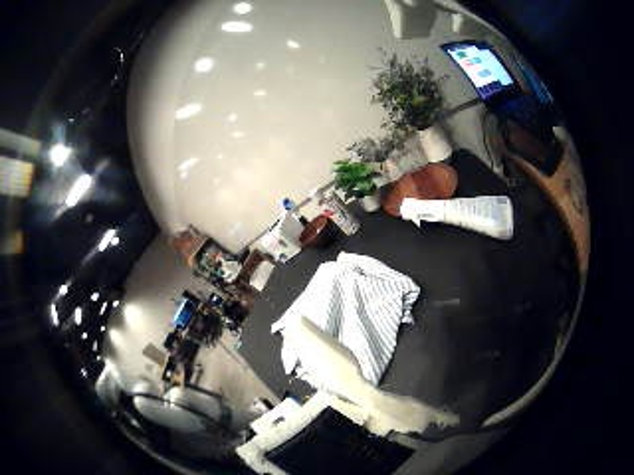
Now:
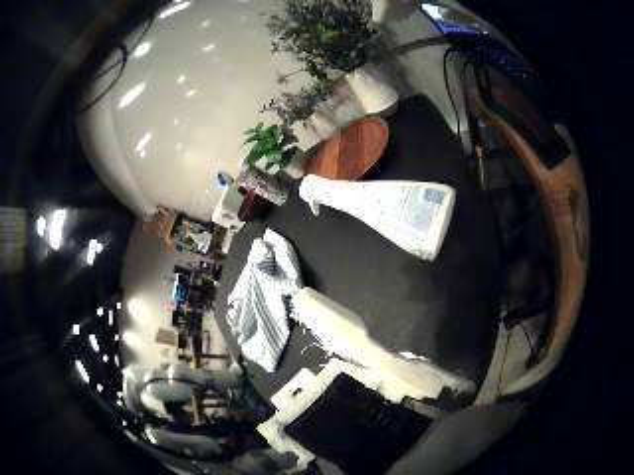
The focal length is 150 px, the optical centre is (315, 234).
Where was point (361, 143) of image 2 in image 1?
[435, 182]
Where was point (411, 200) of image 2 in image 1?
[491, 206]
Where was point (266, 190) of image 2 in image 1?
[344, 217]
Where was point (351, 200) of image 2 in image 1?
[453, 212]
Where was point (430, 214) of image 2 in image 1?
[503, 210]
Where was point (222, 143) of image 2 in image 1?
[286, 176]
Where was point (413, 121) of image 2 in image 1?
[465, 168]
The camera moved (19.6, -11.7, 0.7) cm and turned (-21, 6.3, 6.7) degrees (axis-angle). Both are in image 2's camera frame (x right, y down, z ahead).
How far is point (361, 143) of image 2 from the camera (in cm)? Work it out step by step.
Same point in image 1: (435, 182)
Lens distortion: too large to triangulate
Estimated depth ≈ 31.2 cm
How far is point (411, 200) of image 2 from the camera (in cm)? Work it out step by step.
Same point in image 1: (491, 206)
Lens distortion: too large to triangulate
Estimated depth ≈ 16.0 cm
